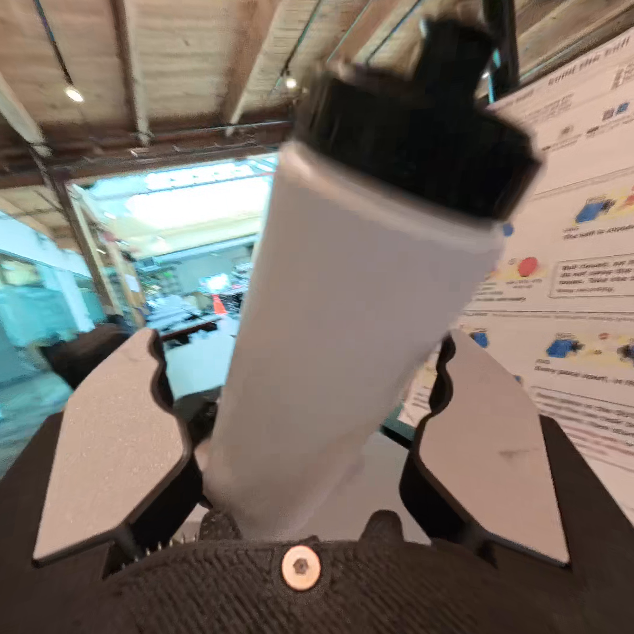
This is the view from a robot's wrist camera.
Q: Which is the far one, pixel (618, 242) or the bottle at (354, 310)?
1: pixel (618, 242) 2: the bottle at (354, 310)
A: 1
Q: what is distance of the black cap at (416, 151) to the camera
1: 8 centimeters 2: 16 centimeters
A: 1
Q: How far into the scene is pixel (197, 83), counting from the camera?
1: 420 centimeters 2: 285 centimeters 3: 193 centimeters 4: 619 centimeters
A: 1
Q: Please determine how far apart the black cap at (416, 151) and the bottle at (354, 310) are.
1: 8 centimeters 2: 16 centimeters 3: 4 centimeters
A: 3
